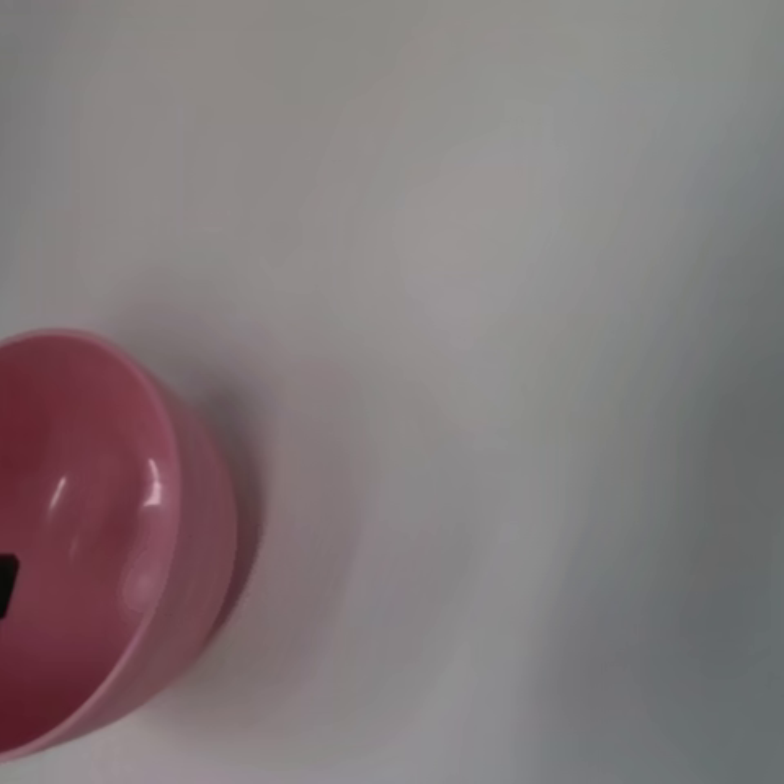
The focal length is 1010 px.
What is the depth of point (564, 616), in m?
0.342
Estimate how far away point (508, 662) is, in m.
0.343
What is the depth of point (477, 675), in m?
0.345
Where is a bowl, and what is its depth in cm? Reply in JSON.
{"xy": [111, 538], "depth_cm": 38.6}
